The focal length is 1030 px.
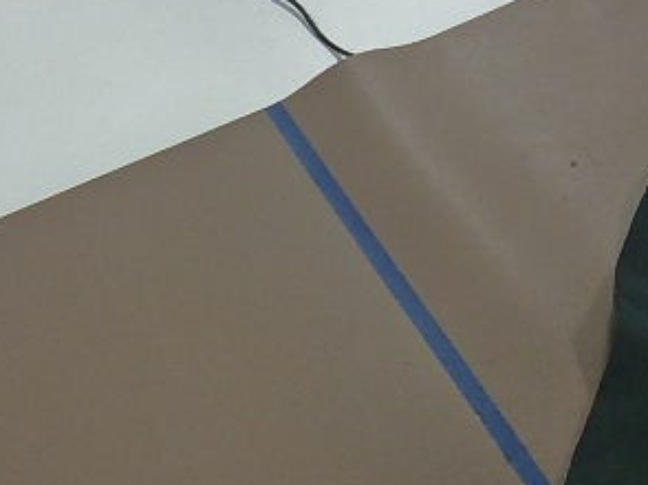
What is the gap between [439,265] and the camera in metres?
0.51

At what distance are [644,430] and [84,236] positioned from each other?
0.28 meters

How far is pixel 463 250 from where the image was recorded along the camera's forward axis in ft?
1.68

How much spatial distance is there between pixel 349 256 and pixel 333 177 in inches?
1.95

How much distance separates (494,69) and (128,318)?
24.8 centimetres

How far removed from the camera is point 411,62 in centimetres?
58.1

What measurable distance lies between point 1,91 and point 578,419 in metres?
0.46

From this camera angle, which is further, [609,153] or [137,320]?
[609,153]

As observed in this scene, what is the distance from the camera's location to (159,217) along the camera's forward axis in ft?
1.72

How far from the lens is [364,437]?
0.46 m

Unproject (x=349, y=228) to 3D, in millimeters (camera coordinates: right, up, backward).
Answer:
(13, 7, -521)

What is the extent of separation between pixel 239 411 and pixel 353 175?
145 millimetres

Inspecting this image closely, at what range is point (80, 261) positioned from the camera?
511 millimetres

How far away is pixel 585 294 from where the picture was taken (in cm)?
50.0

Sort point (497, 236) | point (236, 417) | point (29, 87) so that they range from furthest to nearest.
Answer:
point (29, 87), point (497, 236), point (236, 417)

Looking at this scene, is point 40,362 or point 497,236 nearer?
point 40,362

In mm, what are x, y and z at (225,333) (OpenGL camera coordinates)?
(-47, -44, -488)

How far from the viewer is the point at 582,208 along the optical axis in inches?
20.78

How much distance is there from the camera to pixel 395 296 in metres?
0.50

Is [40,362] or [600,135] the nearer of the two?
[40,362]

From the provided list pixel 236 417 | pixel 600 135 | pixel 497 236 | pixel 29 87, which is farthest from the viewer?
pixel 29 87

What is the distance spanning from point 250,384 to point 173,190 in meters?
0.12

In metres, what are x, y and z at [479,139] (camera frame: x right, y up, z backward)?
(0.084, 0.055, -0.552)
